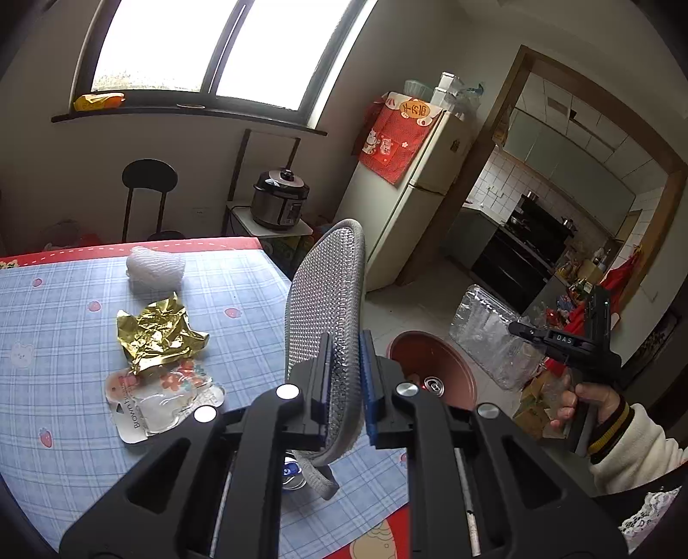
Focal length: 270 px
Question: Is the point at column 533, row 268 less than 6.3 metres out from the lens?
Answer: yes

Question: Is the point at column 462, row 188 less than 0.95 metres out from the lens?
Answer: no

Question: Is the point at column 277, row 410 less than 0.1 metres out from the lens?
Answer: yes

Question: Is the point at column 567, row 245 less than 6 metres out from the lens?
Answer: yes

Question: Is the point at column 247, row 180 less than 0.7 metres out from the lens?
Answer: no

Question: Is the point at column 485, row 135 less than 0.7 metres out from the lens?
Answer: no

